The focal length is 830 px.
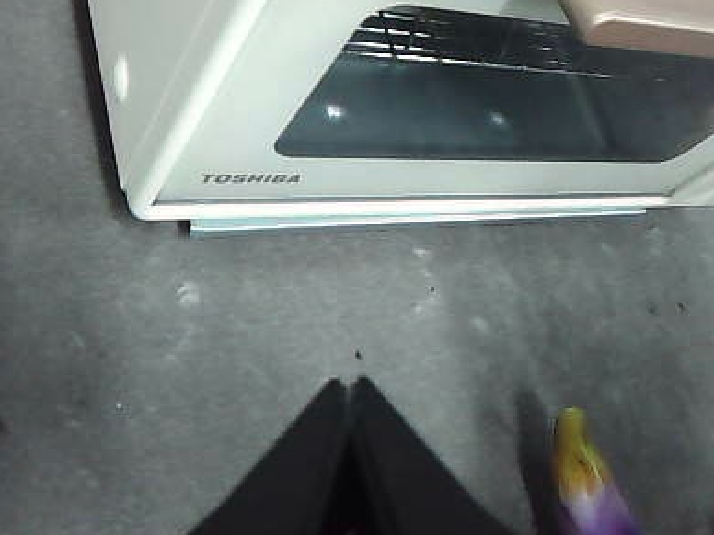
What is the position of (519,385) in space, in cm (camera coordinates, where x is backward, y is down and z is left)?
(-40.7, 5.6, -7.8)

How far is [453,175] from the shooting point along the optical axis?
0.369 meters

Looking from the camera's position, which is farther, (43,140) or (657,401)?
(657,401)

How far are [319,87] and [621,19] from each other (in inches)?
3.83

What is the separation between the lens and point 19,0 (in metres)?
0.378

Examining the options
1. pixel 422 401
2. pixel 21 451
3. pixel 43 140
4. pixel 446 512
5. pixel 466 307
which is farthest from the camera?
pixel 466 307

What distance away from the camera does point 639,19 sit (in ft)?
0.757

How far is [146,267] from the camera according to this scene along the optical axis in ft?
1.138

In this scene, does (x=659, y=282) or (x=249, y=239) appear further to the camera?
(x=659, y=282)

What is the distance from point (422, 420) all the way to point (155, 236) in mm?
141

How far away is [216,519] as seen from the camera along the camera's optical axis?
0.086 meters

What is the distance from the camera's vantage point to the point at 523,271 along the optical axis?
44.4cm

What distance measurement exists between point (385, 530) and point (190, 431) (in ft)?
0.834

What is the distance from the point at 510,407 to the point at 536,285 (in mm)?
75

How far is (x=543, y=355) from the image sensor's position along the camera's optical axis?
1.387 ft

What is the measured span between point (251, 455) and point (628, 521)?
158 millimetres

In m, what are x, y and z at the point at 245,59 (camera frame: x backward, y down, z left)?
(-0.250, -0.063, 0.034)

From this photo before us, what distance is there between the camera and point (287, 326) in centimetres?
36.4

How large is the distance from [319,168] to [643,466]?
224 mm

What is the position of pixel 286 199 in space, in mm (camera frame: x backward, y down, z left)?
(-347, -28, 30)

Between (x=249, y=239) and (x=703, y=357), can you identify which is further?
(x=703, y=357)

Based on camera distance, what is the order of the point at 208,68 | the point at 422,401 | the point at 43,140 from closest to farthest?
the point at 208,68 < the point at 43,140 < the point at 422,401

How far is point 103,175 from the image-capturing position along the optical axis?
357mm
